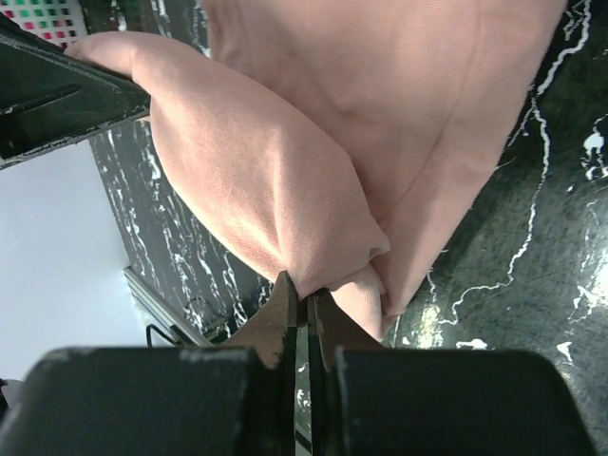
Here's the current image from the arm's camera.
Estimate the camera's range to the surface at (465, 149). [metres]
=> Approximately 0.170m.
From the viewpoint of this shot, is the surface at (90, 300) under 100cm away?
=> Yep.
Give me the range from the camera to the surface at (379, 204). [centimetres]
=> Approximately 20.3cm.
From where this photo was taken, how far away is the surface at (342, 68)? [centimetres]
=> Approximately 19.7cm.
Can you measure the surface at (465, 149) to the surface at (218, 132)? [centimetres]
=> Approximately 11.4cm.
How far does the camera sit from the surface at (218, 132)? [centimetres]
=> Approximately 17.1cm.
